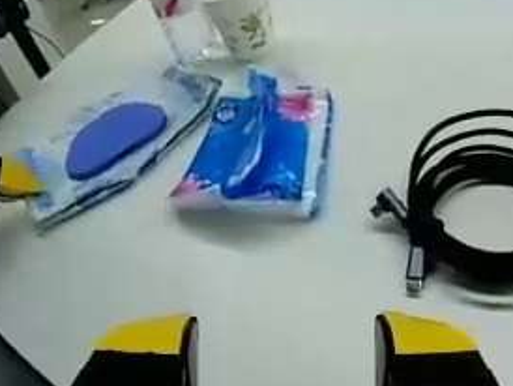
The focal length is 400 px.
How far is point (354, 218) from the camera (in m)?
0.238
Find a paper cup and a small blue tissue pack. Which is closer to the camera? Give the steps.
Paper cup: pixel (238, 0), depth ≈ 37.2 cm
Small blue tissue pack: pixel (259, 162), depth ≈ 26.7 cm
Depths: 26.7 < 37.2
Closer to the camera: small blue tissue pack
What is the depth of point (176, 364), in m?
0.076
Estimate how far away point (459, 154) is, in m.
0.234
